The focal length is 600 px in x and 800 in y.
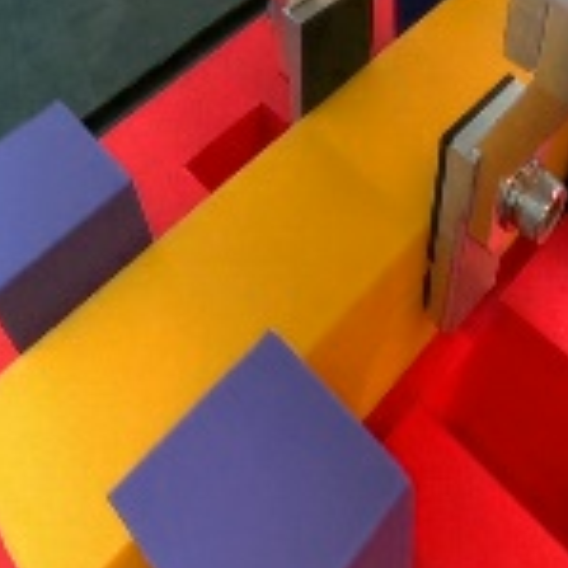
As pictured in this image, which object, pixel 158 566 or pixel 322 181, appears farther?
pixel 322 181

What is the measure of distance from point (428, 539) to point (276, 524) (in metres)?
0.06

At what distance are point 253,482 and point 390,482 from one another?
1.9 cm

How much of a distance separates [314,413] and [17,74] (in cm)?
26.5

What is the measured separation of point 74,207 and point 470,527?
96mm

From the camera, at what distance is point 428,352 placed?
16.4 cm

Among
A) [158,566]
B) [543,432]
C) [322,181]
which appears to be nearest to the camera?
[158,566]

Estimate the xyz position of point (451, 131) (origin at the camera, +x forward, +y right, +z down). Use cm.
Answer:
(10.9, 3.1, -2.1)

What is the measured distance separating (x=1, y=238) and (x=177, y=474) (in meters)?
0.05

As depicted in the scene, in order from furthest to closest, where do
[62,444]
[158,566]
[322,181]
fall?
1. [322,181]
2. [62,444]
3. [158,566]

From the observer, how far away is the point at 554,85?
0.324ft

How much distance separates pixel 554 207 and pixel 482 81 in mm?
45

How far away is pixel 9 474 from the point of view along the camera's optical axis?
10.0 cm

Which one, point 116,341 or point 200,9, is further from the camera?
point 200,9

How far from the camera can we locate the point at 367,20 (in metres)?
0.14

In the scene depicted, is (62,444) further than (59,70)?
No

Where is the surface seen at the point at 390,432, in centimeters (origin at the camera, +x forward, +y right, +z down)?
(15.5, 2.8, 3.0)

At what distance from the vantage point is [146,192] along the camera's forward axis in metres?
0.20

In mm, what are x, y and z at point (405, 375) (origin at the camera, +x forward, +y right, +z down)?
(162, 34, 19)

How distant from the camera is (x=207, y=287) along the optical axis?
0.11 metres

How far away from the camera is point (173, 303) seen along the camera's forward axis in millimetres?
114

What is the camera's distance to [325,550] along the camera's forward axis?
0.08m

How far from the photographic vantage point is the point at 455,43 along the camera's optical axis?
0.15 metres
